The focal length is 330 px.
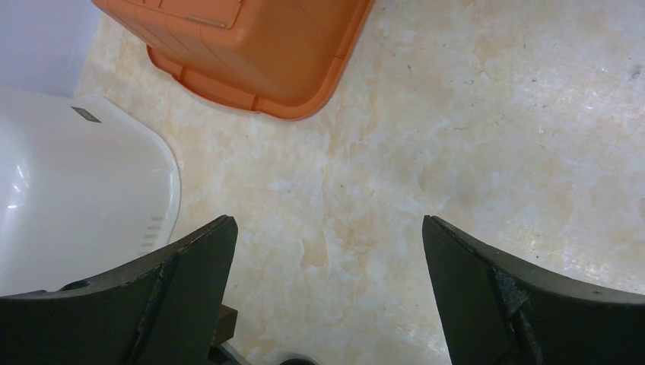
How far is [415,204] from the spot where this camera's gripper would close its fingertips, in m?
0.153

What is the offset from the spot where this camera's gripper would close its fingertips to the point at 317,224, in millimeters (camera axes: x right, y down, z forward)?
(-10, 21, 169)

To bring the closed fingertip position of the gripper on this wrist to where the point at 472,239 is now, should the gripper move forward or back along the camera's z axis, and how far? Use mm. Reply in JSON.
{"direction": "back", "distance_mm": 38}

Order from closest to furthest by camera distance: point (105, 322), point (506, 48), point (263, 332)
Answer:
point (105, 322) < point (506, 48) < point (263, 332)

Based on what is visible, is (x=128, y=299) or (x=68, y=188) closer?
(x=128, y=299)

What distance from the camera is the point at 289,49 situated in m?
0.275

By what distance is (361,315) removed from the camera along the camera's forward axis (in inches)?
11.61

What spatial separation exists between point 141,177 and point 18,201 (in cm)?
10.5

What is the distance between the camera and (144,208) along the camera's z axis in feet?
1.216

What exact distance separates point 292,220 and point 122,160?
20.0 centimetres

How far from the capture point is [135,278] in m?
0.077

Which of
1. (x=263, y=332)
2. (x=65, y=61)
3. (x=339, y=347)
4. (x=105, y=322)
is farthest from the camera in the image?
(x=65, y=61)

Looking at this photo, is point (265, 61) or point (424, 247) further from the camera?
point (265, 61)

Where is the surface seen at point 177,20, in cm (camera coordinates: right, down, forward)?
(-12.3, -13.2, 26.5)

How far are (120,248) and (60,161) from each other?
114mm

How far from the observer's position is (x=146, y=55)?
434 millimetres

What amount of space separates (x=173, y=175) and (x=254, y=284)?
166mm

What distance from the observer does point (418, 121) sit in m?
0.286

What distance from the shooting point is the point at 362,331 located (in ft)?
0.963

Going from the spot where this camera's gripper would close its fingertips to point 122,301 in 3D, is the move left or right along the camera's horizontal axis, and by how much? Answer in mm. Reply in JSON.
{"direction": "left", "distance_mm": 43}

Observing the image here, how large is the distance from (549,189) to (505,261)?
192 millimetres

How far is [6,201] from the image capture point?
0.278 m

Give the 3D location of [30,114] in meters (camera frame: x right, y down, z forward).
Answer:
(-0.303, -0.070, 0.332)

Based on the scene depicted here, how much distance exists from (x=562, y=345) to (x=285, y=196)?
28.7 cm

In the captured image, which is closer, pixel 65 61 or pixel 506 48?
pixel 506 48

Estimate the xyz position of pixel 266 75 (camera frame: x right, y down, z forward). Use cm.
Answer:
(-5.3, -9.2, 28.2)

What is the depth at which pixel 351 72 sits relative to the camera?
12.37 inches
